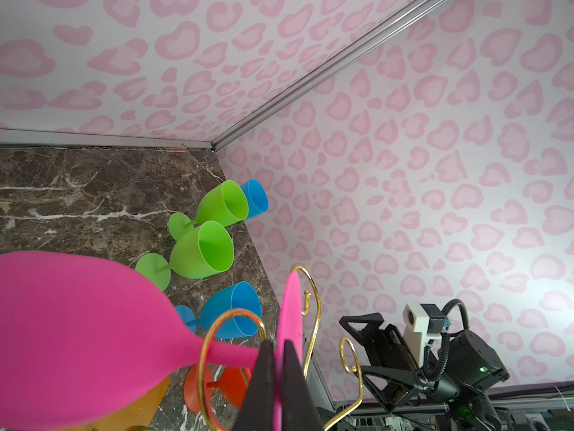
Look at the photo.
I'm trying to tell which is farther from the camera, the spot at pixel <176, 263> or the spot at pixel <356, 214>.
The spot at pixel <356, 214> is the farther one.

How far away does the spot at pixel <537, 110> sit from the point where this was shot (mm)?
The spot at pixel <537, 110> sits about 599 mm away.

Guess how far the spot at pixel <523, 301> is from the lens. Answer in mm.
I'd estimate 692 mm.

